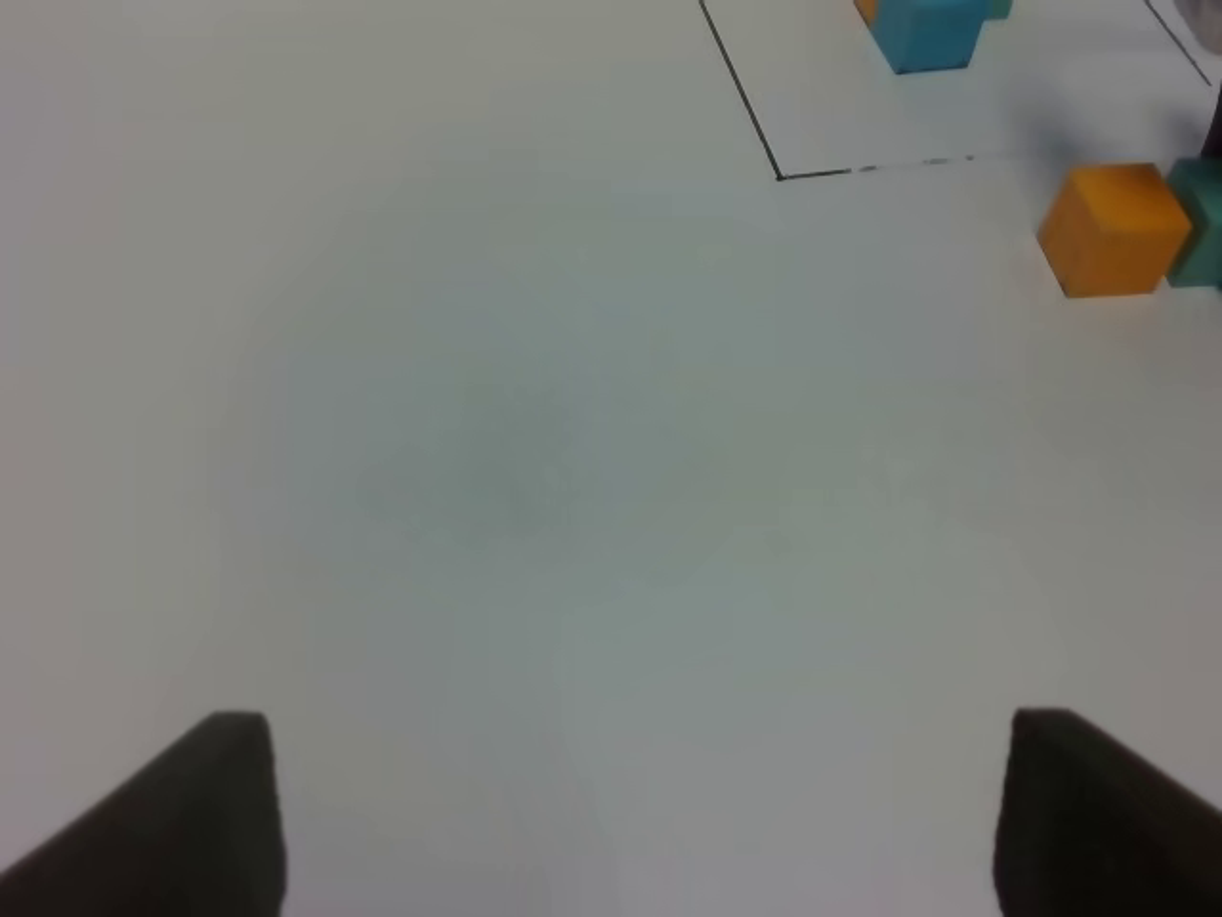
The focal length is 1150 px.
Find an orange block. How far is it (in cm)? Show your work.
Position in the image: (1114, 230)
Edges: (1112, 165), (1117, 294)
Apparent span = √((1117 − 1112)² + (294 − 165)²) = 129 px
True span ≈ 5.4 cm
Depth = focal length × true span ÷ apparent span = 1150 × 5.4 ÷ 129 = 48.1 cm
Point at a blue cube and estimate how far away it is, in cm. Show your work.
Position in the image: (919, 33)
Edges: (875, 37), (978, 37)
Apparent span = 978 − 875 = 103 px
True span ≈ 5.1 cm
Depth = focal length × true span ÷ apparent span = 1150 × 5.1 ÷ 103 = 56.9 cm
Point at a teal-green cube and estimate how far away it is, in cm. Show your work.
Position in the image: (1194, 180)
Edges: (1194, 159), (1194, 285)
Apparent span = 285 − 159 = 126 px
True span ≈ 5.3 cm
Depth = focal length × true span ÷ apparent span = 1150 × 5.3 ÷ 126 = 48.4 cm
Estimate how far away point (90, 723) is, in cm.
35.8
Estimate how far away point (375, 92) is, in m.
0.553
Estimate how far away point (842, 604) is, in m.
0.400
